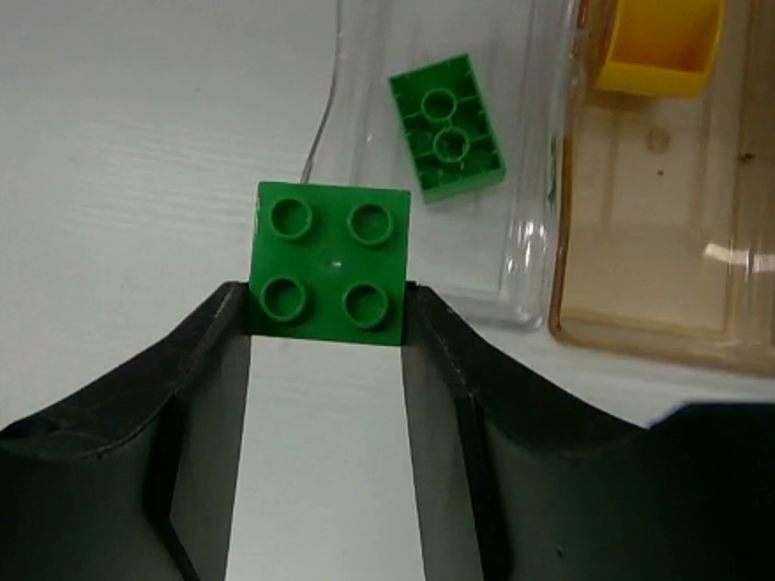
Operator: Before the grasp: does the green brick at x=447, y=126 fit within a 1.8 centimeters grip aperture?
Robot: no
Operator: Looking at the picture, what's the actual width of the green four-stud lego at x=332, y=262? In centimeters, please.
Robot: Best guess: 3.1 centimeters.
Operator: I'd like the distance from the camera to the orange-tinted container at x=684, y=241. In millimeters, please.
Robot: Approximately 256 millimeters.
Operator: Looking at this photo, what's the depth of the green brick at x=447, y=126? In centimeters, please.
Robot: Approximately 25.8 centimeters.
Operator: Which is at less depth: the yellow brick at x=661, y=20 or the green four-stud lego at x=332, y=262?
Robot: Closer: the green four-stud lego
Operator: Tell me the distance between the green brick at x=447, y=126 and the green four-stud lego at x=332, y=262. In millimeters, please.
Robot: About 133 millimeters apart.
